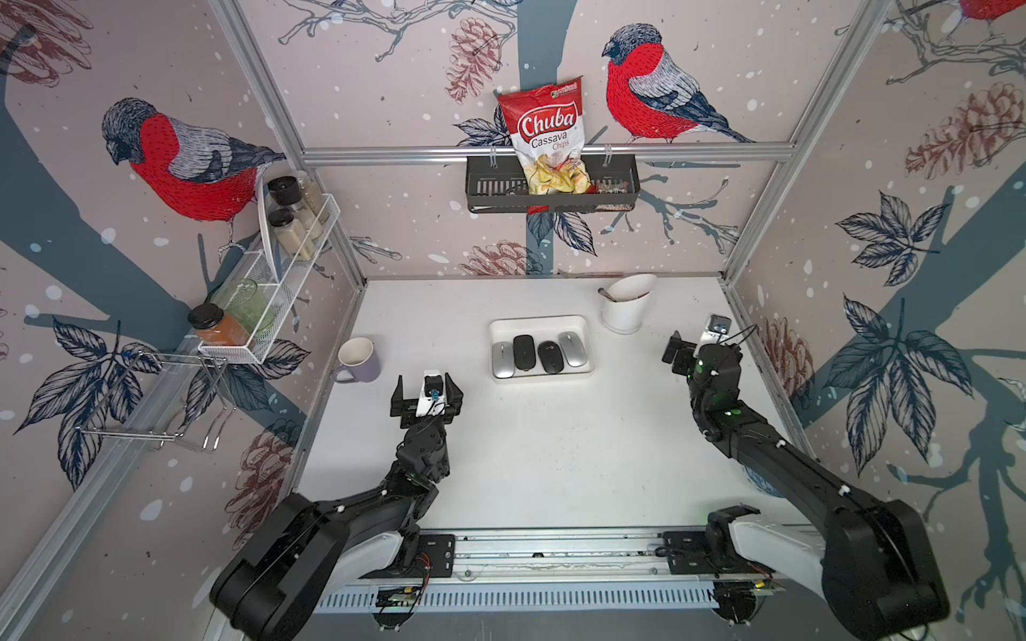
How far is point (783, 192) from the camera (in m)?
1.012
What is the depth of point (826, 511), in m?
0.446
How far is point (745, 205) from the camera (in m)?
1.116
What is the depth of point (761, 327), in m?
1.119
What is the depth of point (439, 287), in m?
1.234
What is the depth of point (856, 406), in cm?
80.7
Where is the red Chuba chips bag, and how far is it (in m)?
(553, 163), 0.867 m
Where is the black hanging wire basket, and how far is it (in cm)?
(495, 184), 95.0 cm
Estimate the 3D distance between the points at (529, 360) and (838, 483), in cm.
65.4
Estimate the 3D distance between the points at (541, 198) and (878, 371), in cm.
76.0
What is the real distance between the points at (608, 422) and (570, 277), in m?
0.501
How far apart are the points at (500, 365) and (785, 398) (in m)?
0.746
